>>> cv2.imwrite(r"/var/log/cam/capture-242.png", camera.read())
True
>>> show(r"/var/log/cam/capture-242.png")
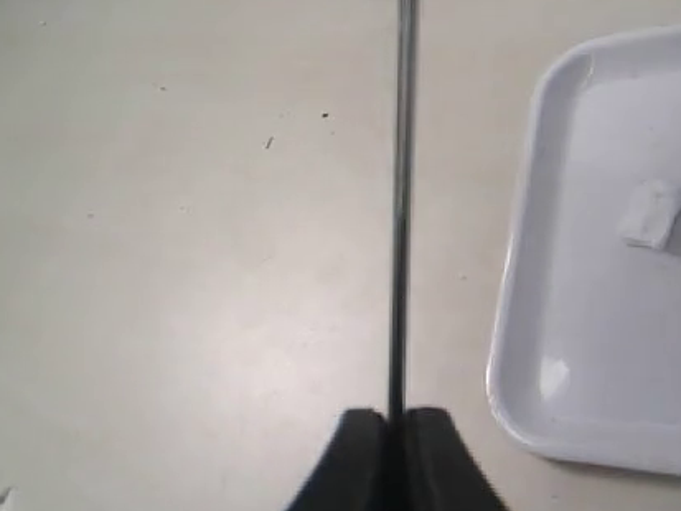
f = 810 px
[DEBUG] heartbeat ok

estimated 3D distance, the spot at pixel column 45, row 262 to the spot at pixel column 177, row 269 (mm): 140
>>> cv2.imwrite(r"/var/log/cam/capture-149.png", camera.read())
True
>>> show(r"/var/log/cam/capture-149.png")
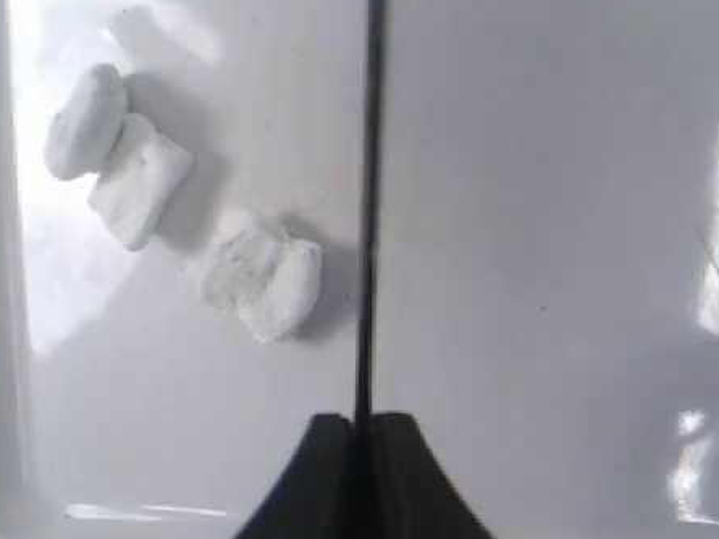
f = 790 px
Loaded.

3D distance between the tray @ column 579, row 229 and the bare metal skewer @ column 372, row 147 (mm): 51
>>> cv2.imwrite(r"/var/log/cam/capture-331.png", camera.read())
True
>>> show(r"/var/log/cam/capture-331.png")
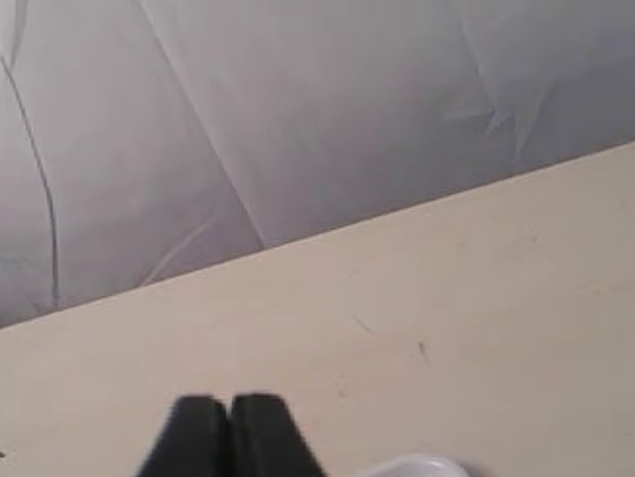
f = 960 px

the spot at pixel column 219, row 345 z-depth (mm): 699
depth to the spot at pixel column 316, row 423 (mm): 586
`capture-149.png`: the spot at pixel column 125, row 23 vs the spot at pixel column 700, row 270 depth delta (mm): 38
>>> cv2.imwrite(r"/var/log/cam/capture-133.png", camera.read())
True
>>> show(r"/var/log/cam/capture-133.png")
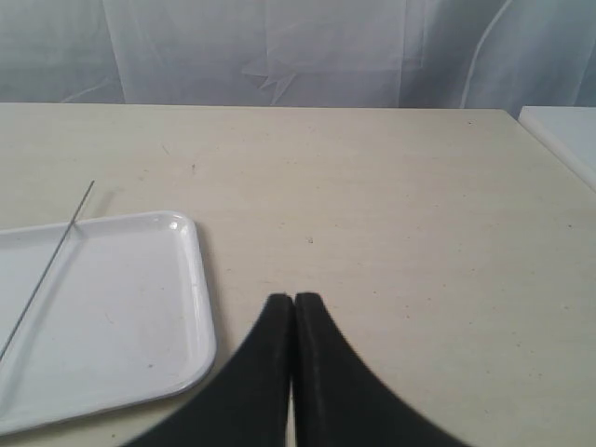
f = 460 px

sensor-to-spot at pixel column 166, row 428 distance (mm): 62
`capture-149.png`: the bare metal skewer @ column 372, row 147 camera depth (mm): 186
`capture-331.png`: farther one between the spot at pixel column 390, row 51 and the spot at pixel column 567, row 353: spot at pixel column 390, row 51
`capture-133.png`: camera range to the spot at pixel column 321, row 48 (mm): 736
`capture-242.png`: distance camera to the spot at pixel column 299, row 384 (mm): 400
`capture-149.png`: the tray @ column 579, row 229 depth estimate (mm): 173
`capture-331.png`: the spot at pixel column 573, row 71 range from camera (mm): 816
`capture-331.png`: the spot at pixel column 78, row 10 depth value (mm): 808
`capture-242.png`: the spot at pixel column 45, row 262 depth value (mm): 587
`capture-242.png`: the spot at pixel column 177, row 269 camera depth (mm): 496
